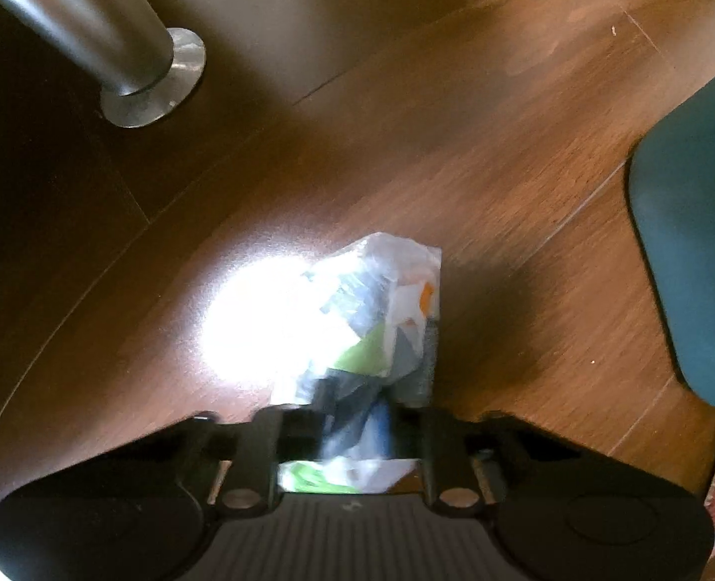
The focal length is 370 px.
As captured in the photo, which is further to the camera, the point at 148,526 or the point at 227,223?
the point at 227,223

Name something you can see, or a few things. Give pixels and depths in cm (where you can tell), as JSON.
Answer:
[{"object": "crumpled clear plastic wrapper", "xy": [380, 310]}, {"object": "teal trash bin", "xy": [704, 266]}, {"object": "metal furniture leg", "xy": [120, 51], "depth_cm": 13.1}]

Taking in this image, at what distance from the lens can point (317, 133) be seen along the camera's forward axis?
0.596 feet

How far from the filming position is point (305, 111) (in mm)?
182

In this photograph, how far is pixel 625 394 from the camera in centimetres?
18.4

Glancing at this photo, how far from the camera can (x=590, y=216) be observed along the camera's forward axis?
184 millimetres

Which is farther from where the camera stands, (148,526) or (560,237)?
(560,237)

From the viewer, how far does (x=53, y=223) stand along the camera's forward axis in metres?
0.18

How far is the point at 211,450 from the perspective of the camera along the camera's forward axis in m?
0.08

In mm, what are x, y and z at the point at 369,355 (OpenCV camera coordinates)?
(4, 23, 130)

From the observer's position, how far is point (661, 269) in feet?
0.53

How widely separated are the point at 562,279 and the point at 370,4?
203mm

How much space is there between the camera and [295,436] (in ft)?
0.30

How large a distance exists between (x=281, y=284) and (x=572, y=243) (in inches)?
6.33

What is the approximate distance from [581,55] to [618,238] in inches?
5.20

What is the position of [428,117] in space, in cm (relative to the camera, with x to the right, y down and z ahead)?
(3.9, -9.4, 18.3)

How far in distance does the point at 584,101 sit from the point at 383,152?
0.14m

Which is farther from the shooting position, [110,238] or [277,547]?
[110,238]
